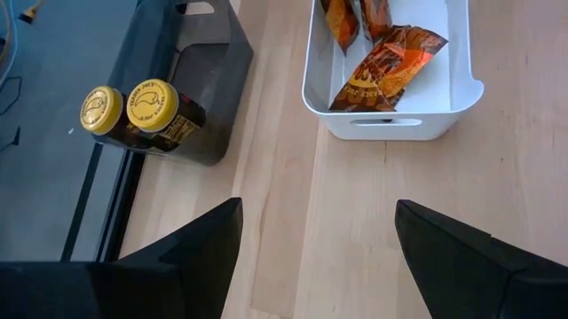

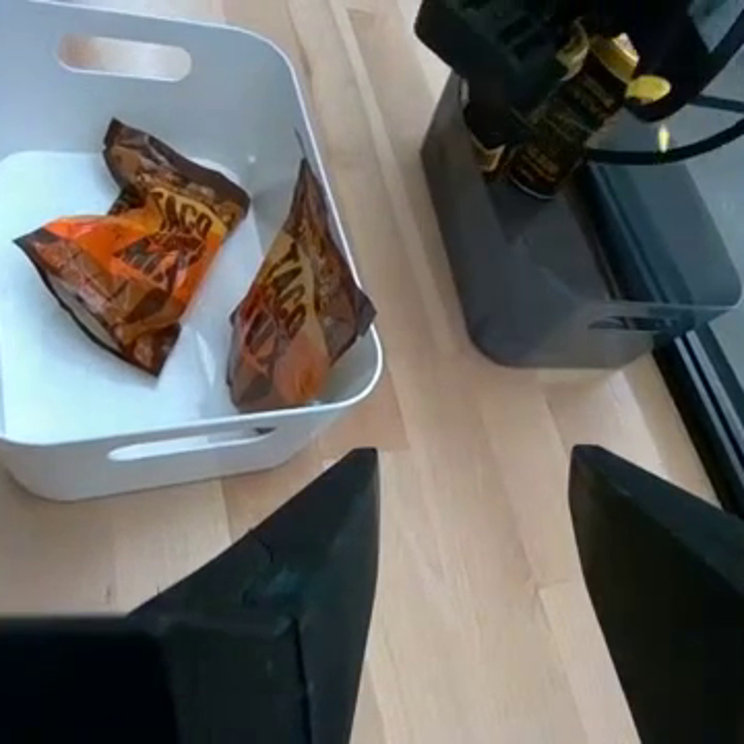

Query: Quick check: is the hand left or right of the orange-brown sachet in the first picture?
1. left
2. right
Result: 1.
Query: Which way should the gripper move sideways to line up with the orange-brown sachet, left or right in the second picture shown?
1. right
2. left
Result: 2.
